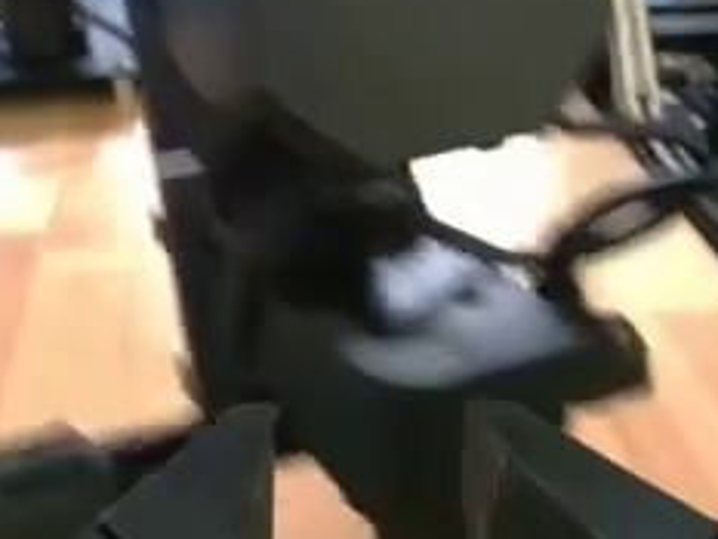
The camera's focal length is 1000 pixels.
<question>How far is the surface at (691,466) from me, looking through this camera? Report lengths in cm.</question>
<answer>Roughly 38.4 centimetres.</answer>
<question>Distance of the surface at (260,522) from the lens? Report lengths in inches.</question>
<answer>I'd estimate 3.4 inches.</answer>
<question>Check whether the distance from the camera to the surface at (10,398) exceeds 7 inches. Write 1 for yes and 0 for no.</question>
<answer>1</answer>
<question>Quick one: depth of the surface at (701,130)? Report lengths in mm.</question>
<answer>The camera is 747 millimetres from the surface at (701,130).</answer>
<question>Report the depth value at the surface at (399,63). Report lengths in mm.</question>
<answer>It's 173 millimetres away.</answer>
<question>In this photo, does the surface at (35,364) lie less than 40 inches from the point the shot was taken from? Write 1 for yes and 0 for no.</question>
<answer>1</answer>
